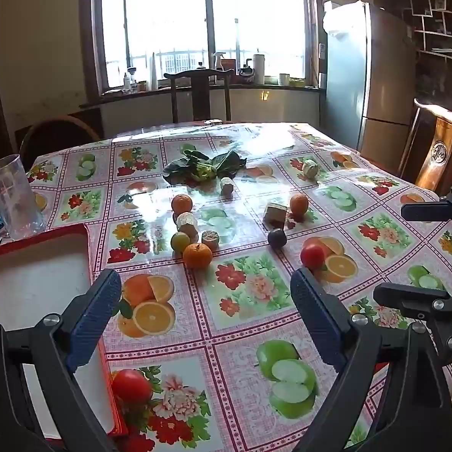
<question>If I stand where the camera is, which way do I move my hand to go from the mandarin orange near (198, 256) to the red tomato near (312, 256), right or left?
A. right
B. left</question>
<answer>A</answer>
<question>Someone behind the camera has a finger on the red tomato near (312, 256). Should I tell them to slide it left or right to reach the mandarin orange near (198, 256)?
A. left
B. right</question>
<answer>A</answer>
